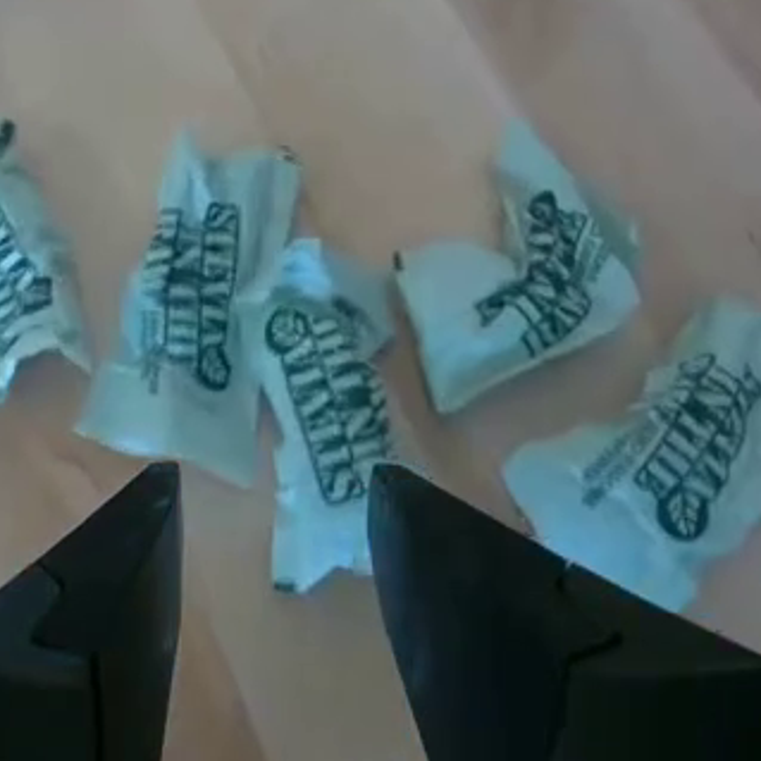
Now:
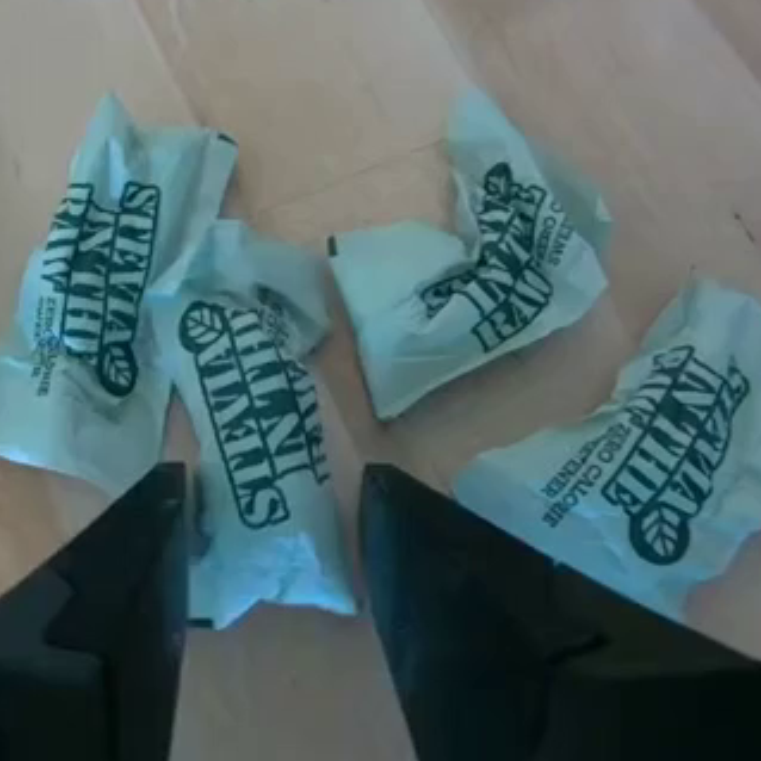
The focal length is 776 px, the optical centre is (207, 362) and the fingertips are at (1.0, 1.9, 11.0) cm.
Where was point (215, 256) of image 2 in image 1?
[296, 271]
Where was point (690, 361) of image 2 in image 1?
[711, 367]
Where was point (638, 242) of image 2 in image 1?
[666, 258]
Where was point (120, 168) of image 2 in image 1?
[203, 190]
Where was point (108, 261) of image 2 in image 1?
[199, 275]
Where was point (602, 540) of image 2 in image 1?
[634, 519]
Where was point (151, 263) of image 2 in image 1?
[236, 274]
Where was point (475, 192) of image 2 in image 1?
[523, 216]
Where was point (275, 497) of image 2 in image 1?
[352, 478]
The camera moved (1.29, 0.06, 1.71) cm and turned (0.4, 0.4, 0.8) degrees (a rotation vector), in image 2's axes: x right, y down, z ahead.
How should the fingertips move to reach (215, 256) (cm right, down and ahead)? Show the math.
In image 1: (296, 271)
Lens distortion: small
With the camera's turn undone = (296, 271) rotated by (-0.4, -0.4, -0.8) degrees = (289, 275)
Disparity in x = 289 - 215 = 74 px
Pixels from centre = 289 - 207 = 82 px
Depth = (focal length × move right - pixels from centre × move ahead) / disparity = (776 × 1.29 - 82 × 1.71) / 74 = (1001.04 - 140.22) / 74 = 860.82 / 74 = 11.6 cm
Right of the camera = (x - centre x) × depth / focal length = (215 - 207) × 11.6 / 776 = 0.1 cm
Down from the camera = (y - centre y) × depth / focal length = (256 - 362) × 11.6 / 776 = -1.6 cm
From the fingertips = (right, down, depth) - fingertips = (0.1, -1.6, 11.6) - (1.0, 1.9, 11.0) = (-0.9, -3.5, 0.6) cm
Between the fingers? no
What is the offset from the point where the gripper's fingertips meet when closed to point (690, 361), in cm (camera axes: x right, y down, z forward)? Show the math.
In image 1: (711, 367)
Lens distortion: small, but the parallax is too slight for a reliable depth
Estimated depth ≈ 10.6 cm
Right of the camera = (x - centre x) × depth / focal length = (690 - 207) × 10.6 / 776 = 6.6 cm
Down from the camera = (y - centre y) × depth / focal length = (361 - 362) × 10.6 / 776 = 0.0 cm
From the fingertips = (right, down, depth) - fingertips = (6.6, 0.0, 10.6) - (1.0, 1.9, 11.0) = (5.6, -1.9, -0.4) cm
Between the fingers? no
